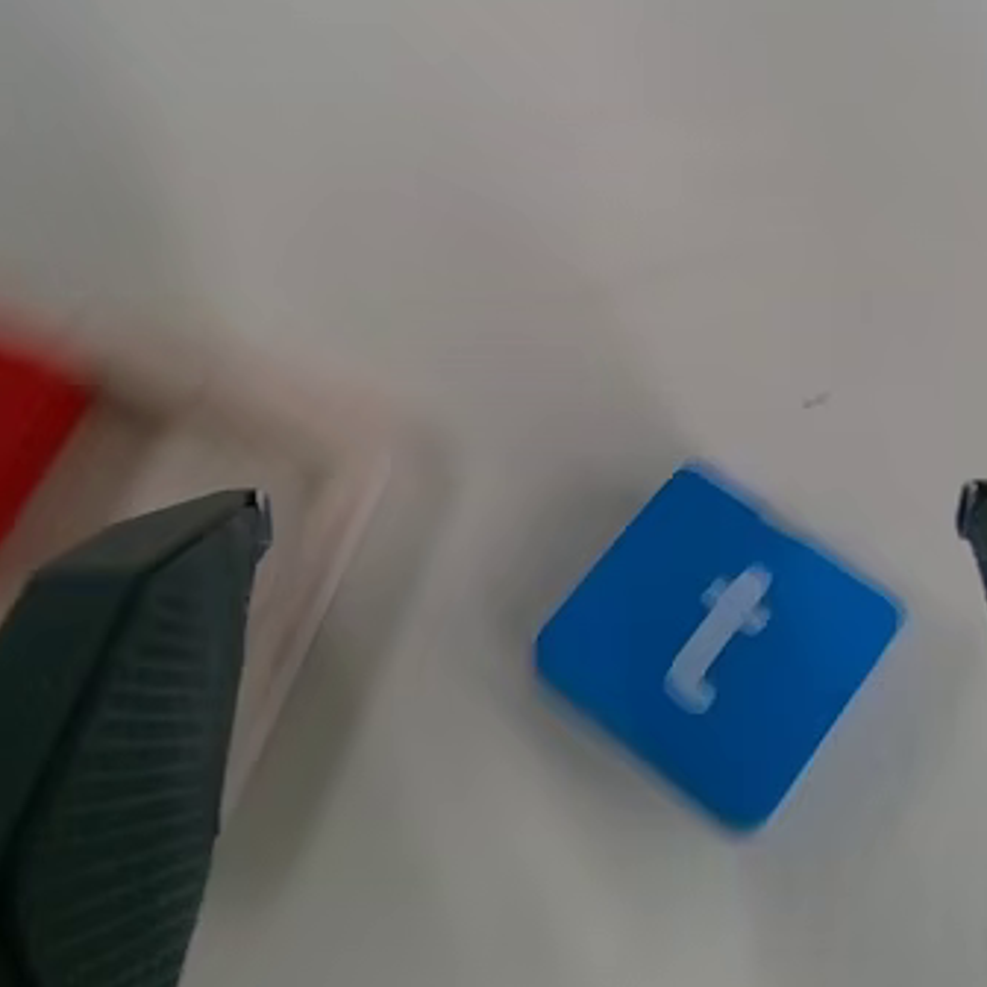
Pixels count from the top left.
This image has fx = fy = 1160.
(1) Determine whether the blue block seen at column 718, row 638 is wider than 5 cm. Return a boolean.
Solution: False
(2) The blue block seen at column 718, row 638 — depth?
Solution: About 135 mm
